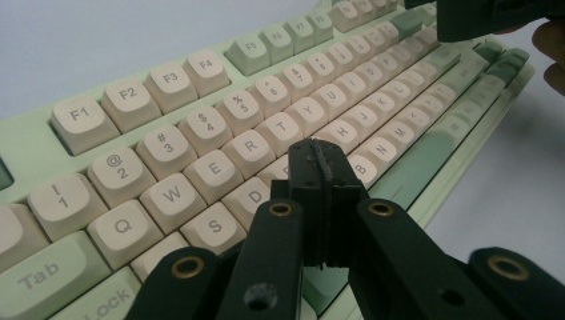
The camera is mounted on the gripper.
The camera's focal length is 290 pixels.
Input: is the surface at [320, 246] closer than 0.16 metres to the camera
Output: Yes.
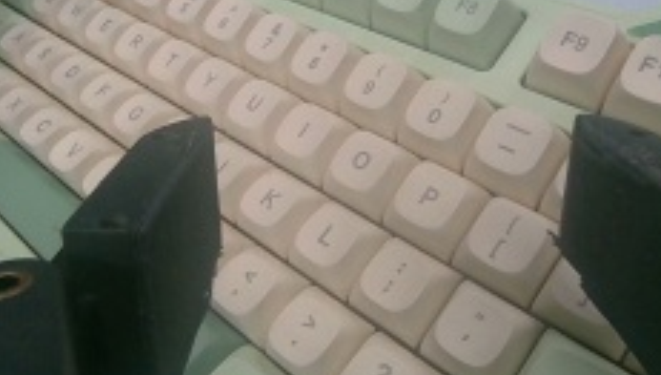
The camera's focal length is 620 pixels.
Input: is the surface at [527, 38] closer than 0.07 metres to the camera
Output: No.
